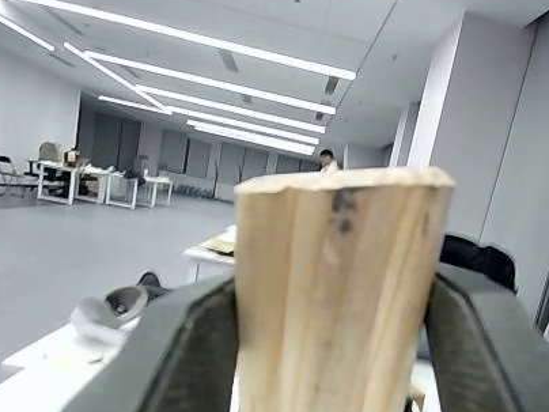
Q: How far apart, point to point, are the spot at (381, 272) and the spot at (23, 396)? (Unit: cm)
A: 76.8 cm
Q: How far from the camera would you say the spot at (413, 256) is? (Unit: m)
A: 0.076 m
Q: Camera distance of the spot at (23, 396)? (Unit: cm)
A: 65.3 cm
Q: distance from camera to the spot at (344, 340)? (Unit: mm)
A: 81 mm
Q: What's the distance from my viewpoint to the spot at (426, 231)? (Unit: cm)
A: 7.6 cm
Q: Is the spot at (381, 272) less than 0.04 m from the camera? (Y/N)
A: N
